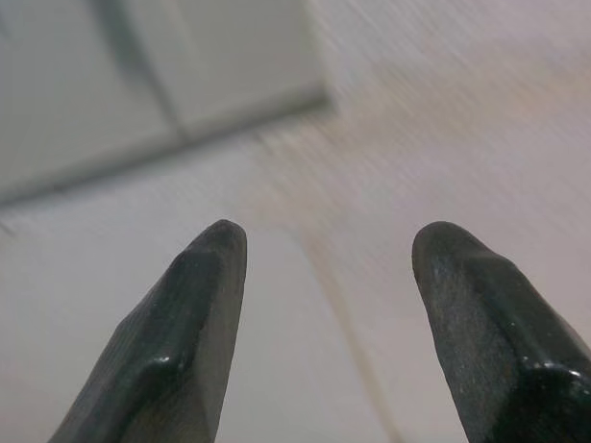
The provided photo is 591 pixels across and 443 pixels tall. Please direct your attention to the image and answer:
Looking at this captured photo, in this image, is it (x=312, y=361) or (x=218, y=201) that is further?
(x=312, y=361)

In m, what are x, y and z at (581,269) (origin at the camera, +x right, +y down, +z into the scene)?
(0.128, 0.021, 0.171)

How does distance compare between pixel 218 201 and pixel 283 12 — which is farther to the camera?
pixel 218 201

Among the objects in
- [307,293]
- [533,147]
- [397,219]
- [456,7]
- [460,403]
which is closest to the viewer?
[460,403]

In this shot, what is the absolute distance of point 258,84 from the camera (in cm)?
15.0

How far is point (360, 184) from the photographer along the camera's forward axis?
16.7cm

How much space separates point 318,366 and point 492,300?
0.179 metres

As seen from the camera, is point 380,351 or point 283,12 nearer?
point 283,12

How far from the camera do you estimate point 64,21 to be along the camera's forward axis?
147 millimetres

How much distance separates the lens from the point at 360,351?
216 mm

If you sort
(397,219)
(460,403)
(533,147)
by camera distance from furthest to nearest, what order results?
(397,219)
(533,147)
(460,403)

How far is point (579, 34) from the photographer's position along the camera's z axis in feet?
0.418

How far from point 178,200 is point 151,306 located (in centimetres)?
12.4

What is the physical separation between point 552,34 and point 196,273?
0.459 ft

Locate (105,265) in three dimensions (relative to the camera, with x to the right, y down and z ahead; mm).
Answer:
(-102, 24, 209)

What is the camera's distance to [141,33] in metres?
0.144

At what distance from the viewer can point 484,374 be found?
2.53 inches

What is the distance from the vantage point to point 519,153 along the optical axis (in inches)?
5.96

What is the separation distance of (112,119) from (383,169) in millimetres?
117

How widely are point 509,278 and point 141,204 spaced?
164mm

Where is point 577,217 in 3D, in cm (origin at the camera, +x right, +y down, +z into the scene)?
(11.8, -0.2, 16.1)

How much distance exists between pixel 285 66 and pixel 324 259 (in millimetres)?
90

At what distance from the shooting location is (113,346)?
0.061 m
